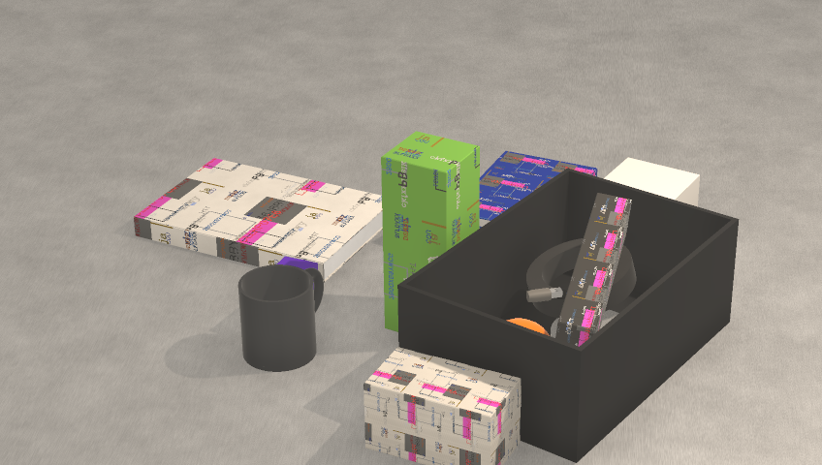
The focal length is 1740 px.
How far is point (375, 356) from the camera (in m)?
1.739
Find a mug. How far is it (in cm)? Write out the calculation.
Pixel: (279, 316)
Opposite edges: (281, 264), (281, 371)
Apparent span = 371 − 264 = 107 px
Actual span ≈ 10.8 cm
Distance = focal length × actual span / apparent span = 1740 × 10.8 / 107 = 175.6 cm
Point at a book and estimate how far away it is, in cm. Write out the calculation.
Pixel: (263, 217)
Opposite edges: (162, 196), (366, 242)
Apparent span = √((366 − 162)² + (242 − 196)²) = 209 px
Actual span ≈ 24.9 cm
Distance = focal length × actual span / apparent span = 1740 × 24.9 / 209 = 207.3 cm
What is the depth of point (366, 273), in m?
1.886
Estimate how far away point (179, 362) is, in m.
1.734
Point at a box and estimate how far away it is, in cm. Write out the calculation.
Pixel: (441, 411)
Opposite edges: (363, 393), (520, 433)
Apparent span = √((520 − 363)² + (433 − 393)²) = 162 px
Actual span ≈ 14.8 cm
Distance = focal length × actual span / apparent span = 1740 × 14.8 / 162 = 159.0 cm
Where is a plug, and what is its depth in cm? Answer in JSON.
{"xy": [543, 294], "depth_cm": 170.6}
